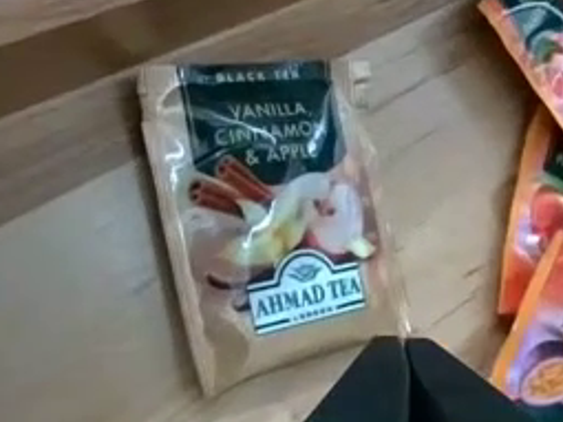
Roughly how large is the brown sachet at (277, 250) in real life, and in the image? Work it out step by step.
Actual span ≈ 7.5 cm
Edges: (250, 65), (294, 360)
Span in the image = √((294 − 250)² + (360 − 65)²) = 298 px
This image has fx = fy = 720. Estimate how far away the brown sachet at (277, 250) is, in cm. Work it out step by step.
Depth = focal length × actual span ÷ span in the image = 720 × 7.5 ÷ 298 = 18.1 cm
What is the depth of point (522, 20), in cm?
22.7
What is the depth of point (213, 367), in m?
0.167
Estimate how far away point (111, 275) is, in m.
0.158
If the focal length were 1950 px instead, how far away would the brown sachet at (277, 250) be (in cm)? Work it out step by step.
Depth = focal length × actual span ÷ span in the image = 1950 × 7.5 ÷ 298 = 49.1 cm
